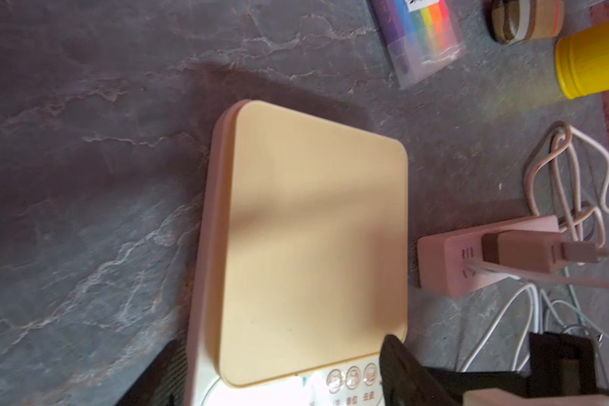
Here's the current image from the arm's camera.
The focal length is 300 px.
If the end effector travels 200 mm straight along where it's pointed, does it stop short of the power strip at pixel (447,249)?
No

Which direction, left or right, aligns the end effector with the power strip at pixel (447,249)?
Right

